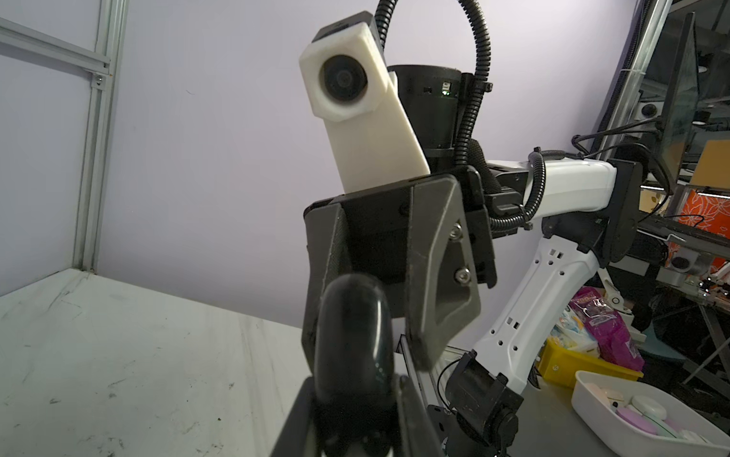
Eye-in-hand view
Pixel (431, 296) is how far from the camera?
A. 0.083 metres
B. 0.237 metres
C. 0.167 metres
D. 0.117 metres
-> D
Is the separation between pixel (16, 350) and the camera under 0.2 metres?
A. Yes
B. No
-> B
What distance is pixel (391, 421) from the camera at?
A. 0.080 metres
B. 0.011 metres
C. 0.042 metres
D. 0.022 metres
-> A
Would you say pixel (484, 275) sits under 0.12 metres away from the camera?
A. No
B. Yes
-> A
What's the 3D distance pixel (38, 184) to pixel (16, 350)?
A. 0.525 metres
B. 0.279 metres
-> B
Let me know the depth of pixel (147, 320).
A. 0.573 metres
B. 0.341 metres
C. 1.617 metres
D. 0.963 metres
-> A
